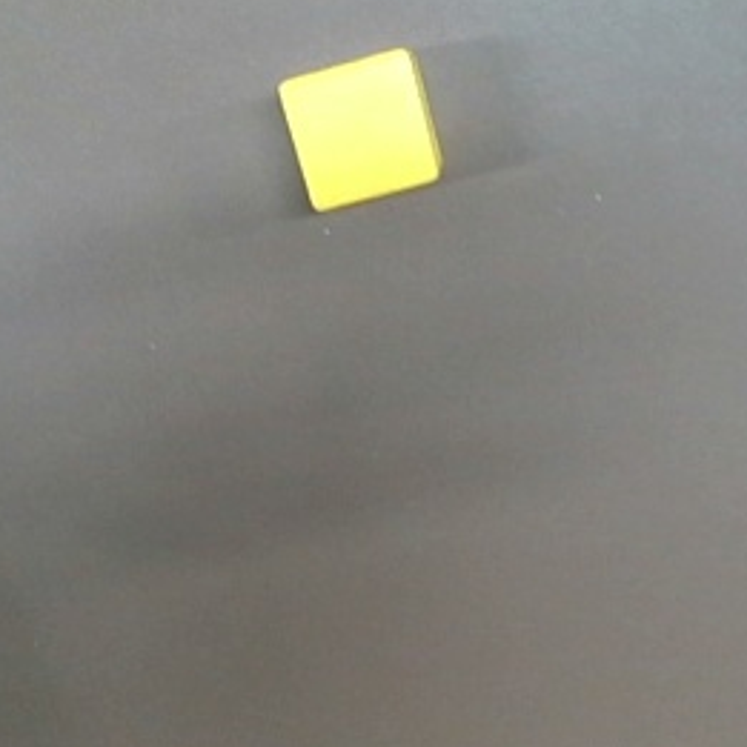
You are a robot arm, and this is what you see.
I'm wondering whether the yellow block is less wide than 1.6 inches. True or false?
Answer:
false
